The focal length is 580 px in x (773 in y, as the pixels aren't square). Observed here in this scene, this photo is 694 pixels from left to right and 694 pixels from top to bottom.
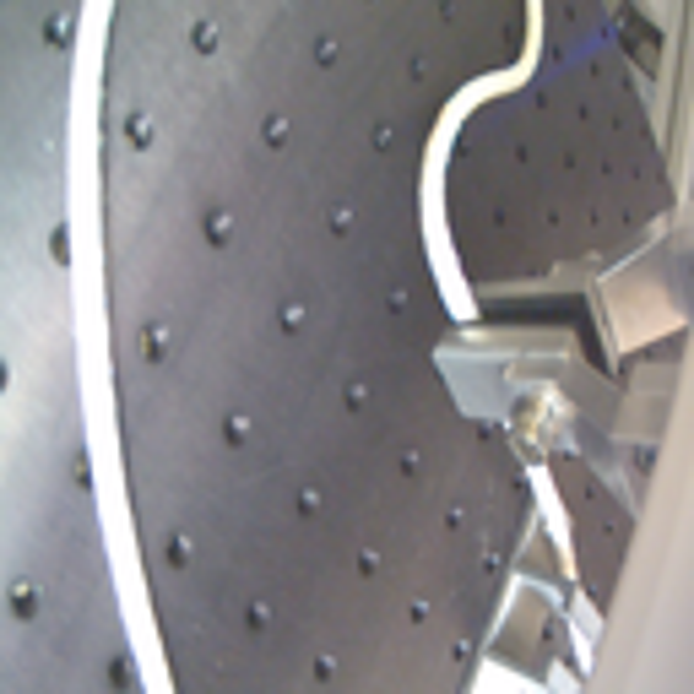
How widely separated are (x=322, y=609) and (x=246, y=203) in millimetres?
77

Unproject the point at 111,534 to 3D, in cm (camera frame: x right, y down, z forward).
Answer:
(-4.7, 2.7, 10.8)

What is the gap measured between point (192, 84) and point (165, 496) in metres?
0.07

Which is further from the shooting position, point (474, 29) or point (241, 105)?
point (474, 29)

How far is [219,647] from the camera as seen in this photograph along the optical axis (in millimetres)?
123

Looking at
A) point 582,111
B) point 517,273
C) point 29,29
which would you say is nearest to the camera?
point 29,29

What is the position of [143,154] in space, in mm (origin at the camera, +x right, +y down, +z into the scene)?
(-42, -31, 114)

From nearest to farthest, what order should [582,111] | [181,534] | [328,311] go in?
[181,534], [328,311], [582,111]

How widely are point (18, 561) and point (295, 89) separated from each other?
3.99 inches

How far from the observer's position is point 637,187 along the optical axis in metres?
0.25

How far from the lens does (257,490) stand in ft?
0.42

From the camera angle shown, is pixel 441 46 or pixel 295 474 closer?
pixel 295 474

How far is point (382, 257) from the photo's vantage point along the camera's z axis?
0.15m

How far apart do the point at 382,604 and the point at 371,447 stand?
0.109 feet

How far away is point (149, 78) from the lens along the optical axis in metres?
0.11

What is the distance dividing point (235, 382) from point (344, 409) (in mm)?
30

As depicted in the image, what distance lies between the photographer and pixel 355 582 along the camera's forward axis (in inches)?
5.74

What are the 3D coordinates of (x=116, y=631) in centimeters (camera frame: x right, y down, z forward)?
(-4.7, 4.4, 10.9)

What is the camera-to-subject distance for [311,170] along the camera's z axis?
0.14 metres

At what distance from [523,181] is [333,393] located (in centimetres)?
9.7

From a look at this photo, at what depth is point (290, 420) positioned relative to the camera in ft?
0.44

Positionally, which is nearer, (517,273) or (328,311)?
(328,311)

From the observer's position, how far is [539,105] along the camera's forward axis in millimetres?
204
